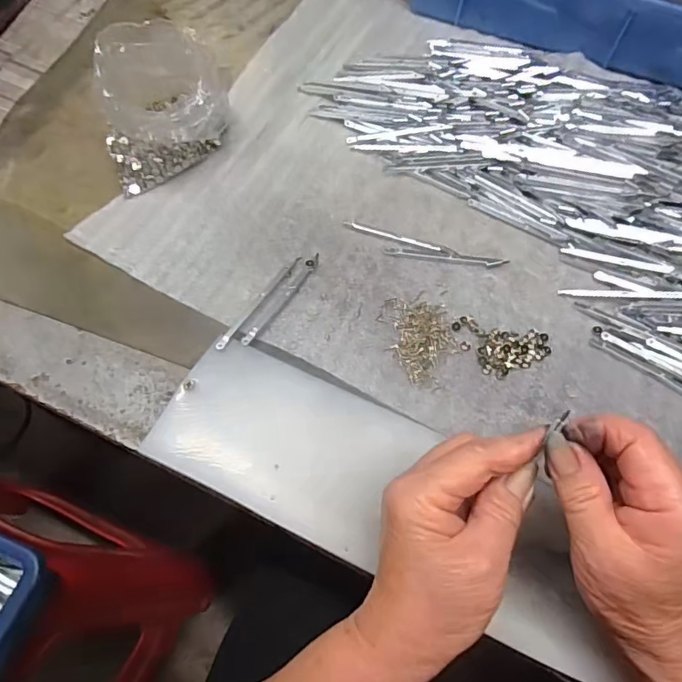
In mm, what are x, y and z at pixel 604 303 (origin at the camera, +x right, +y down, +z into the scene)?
(194, -27, 388)

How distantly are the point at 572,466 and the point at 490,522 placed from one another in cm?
4.7

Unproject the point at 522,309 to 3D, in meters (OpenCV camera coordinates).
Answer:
(0.134, -0.023, 0.389)

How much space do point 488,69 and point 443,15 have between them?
9.2cm

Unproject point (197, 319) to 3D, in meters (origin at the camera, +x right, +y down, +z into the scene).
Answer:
(-0.101, -0.015, 0.371)

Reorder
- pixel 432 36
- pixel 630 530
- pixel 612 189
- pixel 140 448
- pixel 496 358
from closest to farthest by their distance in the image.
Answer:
1. pixel 630 530
2. pixel 140 448
3. pixel 496 358
4. pixel 612 189
5. pixel 432 36

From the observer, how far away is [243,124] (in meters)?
0.453

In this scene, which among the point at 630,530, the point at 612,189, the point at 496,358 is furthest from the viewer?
the point at 612,189

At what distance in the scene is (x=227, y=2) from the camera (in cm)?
52.5

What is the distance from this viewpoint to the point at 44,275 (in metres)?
0.384

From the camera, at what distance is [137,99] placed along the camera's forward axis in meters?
0.433

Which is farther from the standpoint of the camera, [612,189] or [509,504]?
[612,189]

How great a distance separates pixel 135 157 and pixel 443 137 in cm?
25.2

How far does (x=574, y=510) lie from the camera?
0.778 ft

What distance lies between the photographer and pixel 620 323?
379mm

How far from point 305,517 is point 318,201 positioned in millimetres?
244

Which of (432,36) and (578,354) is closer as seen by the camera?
(578,354)

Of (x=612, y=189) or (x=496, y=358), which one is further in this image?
(x=612, y=189)

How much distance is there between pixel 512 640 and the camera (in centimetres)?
28.8

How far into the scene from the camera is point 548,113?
1.484ft

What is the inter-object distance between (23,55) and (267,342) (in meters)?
0.372

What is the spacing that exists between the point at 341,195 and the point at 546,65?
0.773 feet

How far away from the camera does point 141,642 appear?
69.4cm
